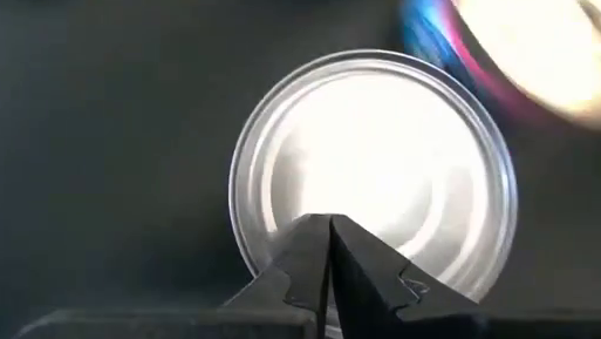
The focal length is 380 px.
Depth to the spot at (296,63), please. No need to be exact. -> Roughly 14 cm.
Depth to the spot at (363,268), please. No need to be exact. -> Roughly 7 cm.
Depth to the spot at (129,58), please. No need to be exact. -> Roughly 13 cm.
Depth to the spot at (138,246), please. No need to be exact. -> Roughly 13 cm.
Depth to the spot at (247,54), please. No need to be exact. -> Roughly 14 cm.
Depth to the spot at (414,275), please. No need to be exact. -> Roughly 7 cm.
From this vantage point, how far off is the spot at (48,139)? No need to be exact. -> I'd say 13 cm.
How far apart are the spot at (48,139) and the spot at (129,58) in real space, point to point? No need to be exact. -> Approximately 4 cm.
